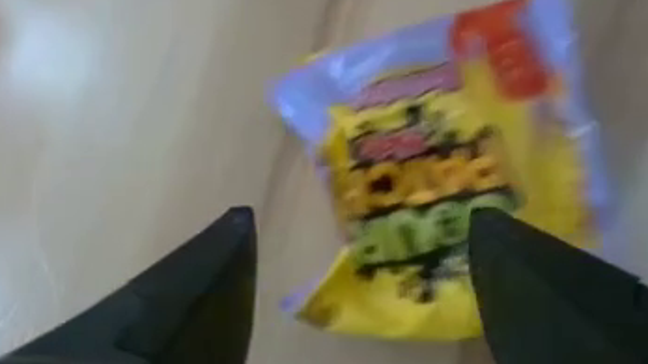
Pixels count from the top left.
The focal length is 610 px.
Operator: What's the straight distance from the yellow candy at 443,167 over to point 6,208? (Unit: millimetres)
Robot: Roughly 135 millimetres.
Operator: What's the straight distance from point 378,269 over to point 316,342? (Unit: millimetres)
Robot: Roughly 29 millimetres.
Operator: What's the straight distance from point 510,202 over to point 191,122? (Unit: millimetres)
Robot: Roughly 90 millimetres.
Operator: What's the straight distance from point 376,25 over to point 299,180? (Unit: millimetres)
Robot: Roughly 45 millimetres.
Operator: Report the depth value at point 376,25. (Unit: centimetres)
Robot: Maybe 15.7 centimetres.
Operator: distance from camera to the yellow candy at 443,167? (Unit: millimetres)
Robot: Its depth is about 128 millimetres.
